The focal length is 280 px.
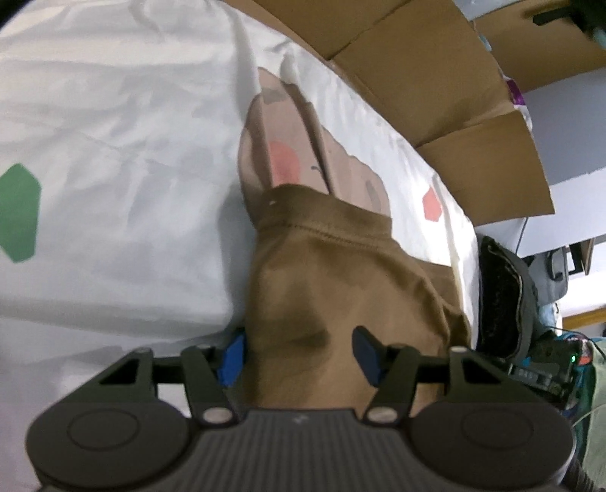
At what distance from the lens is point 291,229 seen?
5.99 inches

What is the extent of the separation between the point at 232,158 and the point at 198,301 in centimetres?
9.4

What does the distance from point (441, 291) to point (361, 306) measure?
0.159 m

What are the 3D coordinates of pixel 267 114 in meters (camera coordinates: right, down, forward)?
(-0.026, -0.122, 0.197)

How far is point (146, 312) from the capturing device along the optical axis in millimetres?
120

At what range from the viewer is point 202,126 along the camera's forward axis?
0.157 m

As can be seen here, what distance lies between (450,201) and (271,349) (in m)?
0.449

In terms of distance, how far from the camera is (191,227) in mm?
145

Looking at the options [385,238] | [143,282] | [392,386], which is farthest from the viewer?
[385,238]

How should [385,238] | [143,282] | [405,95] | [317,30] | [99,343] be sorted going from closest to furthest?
[99,343] → [143,282] → [385,238] → [317,30] → [405,95]

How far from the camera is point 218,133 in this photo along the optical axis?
0.165 meters

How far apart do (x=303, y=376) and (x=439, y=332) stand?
188 mm

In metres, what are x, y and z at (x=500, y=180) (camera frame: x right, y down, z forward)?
(0.362, -0.158, 0.393)

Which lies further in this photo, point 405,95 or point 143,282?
point 405,95

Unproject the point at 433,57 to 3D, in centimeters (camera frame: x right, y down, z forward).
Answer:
(19.4, -30.5, 28.4)

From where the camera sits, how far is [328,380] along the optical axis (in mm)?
156

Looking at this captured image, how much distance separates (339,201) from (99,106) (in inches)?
6.49

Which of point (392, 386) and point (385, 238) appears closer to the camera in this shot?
point (392, 386)

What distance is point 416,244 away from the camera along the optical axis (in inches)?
12.90

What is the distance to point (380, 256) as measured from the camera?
19.4 centimetres

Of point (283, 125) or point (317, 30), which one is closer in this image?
point (283, 125)

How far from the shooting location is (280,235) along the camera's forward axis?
0.150 m

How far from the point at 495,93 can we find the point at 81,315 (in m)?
0.527
